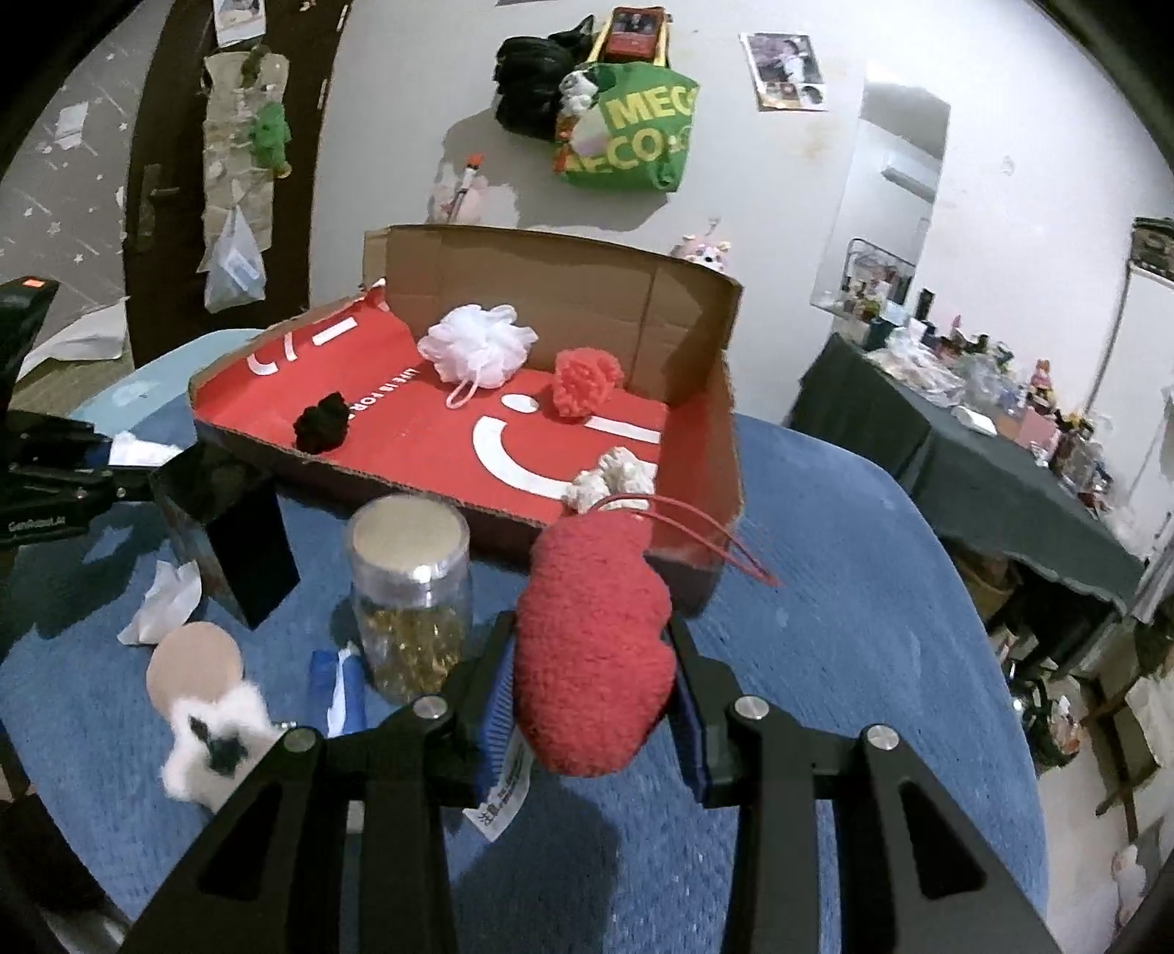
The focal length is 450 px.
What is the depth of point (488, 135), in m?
0.966
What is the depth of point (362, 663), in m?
0.164
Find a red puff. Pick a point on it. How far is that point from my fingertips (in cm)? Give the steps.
Where the fingertips would meet: pixel (592, 633), depth ≈ 12.9 cm
Red puff: pixel (588, 376), depth ≈ 34.0 cm
Ahead = object depth - fingertip depth = 34.0 - 12.9 = 21.1 cm
Right of the fingertips ≈ -0.1 cm
Down from the fingertips ≈ -14.0 cm
Total distance = √(ahead² + right² + down²) = √(21.1² + (-0.1)² + (-14.0)²) = 25.3 cm
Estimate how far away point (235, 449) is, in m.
0.223
